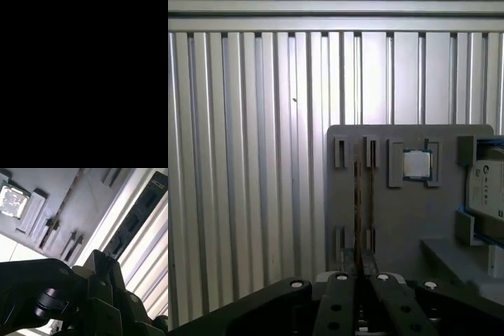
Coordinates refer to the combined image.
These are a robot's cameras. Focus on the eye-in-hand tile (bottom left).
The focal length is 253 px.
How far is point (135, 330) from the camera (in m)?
0.097
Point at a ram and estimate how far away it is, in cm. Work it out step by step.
Position in the image: (138, 216)
Edge pixels: (109, 255), (165, 175)
Span in pixels = sqrt((165 - 109)**2 + (255 - 175)**2) = 98 px
True span ~ 5.4 cm
Depth = focal length * true span / span in pixels = 253 * 5.4 / 98 = 13.9 cm
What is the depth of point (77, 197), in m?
0.310
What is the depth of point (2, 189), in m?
0.294
